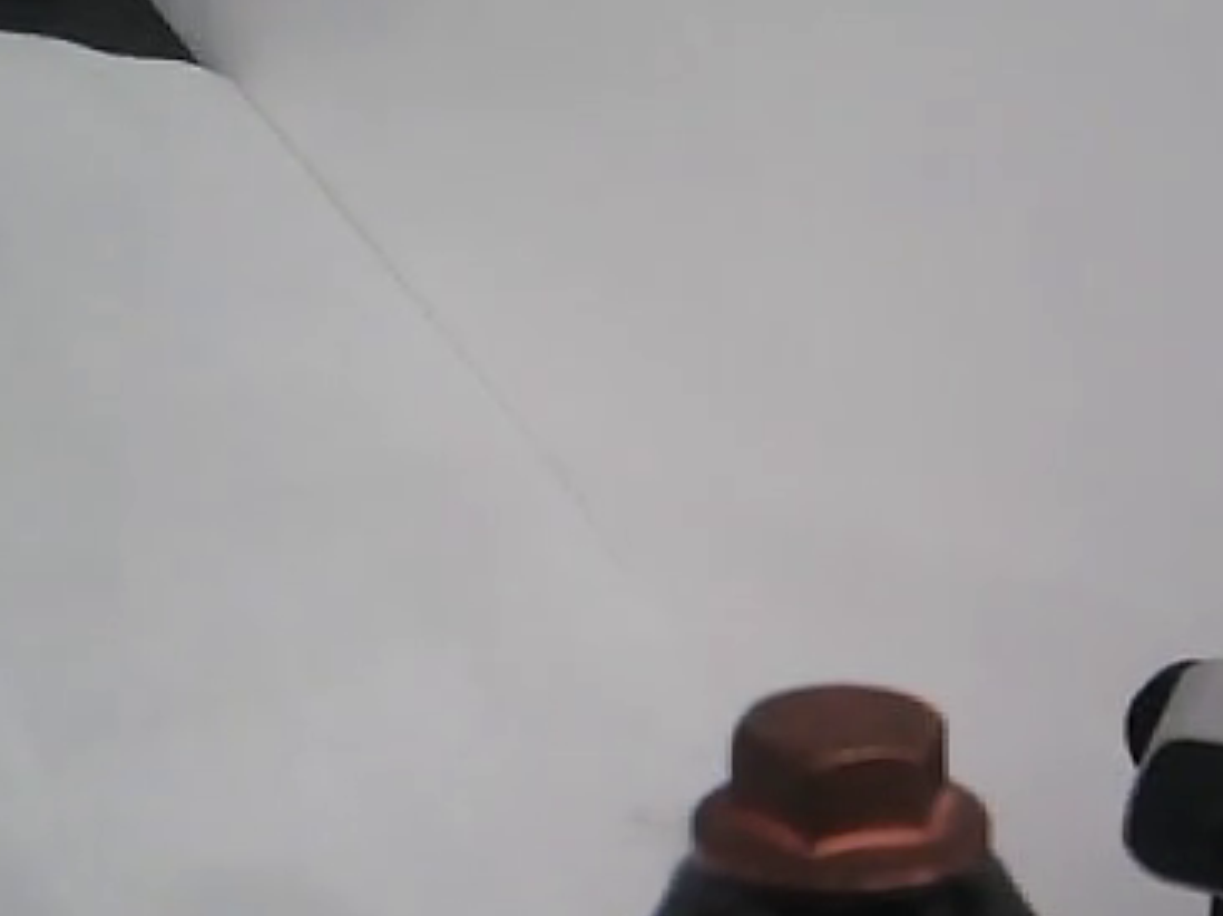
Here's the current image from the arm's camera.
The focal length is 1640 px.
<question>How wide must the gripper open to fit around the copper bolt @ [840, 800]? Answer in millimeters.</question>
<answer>16 mm, roughly.</answer>
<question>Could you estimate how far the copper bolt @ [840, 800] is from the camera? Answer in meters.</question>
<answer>0.105 m from the camera.</answer>
